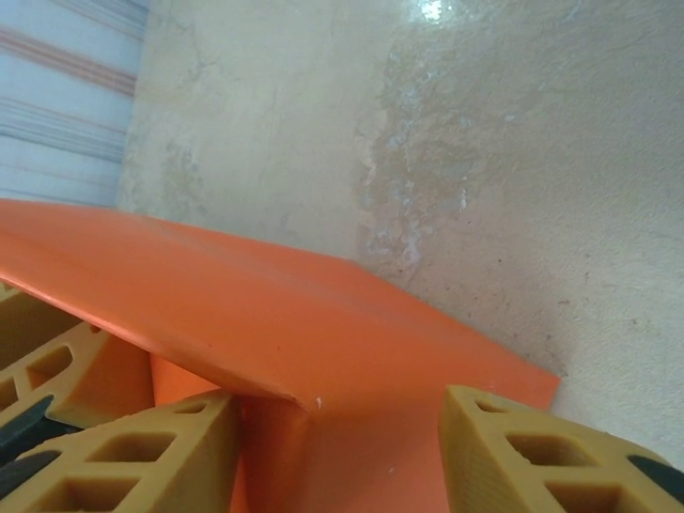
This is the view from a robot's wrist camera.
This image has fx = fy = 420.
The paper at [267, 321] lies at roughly 10.7 centimeters from the camera.
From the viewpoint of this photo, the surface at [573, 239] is 18.7 centimeters away.
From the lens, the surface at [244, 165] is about 38.3 centimeters away.
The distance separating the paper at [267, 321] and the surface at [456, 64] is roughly 19.9 centimeters.
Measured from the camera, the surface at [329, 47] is 31.6 centimeters away.
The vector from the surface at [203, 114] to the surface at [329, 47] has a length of 19.4 centimeters.
